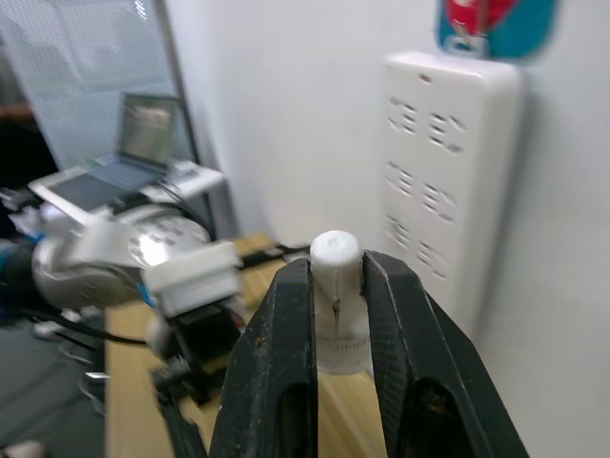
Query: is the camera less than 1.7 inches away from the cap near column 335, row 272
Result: No
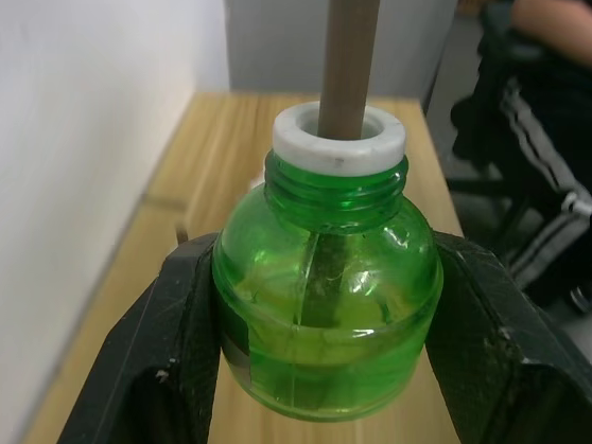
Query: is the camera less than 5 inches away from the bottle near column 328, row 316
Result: Yes
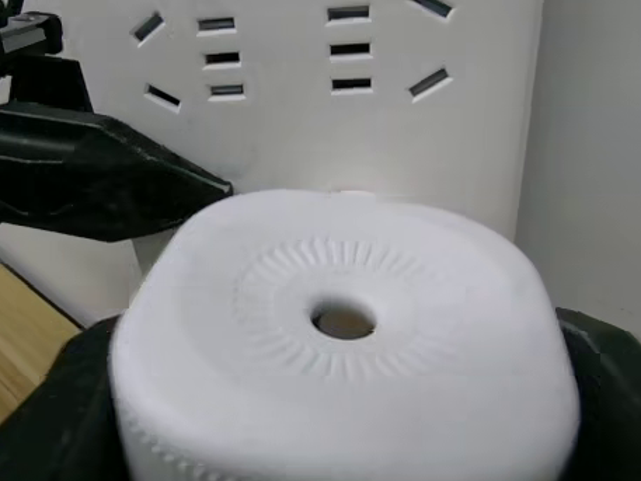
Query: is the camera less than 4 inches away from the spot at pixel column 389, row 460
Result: Yes
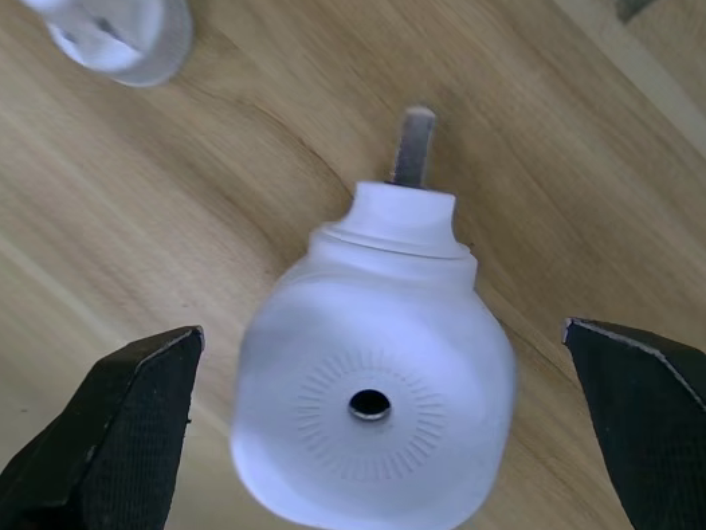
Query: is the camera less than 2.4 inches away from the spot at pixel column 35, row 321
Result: No
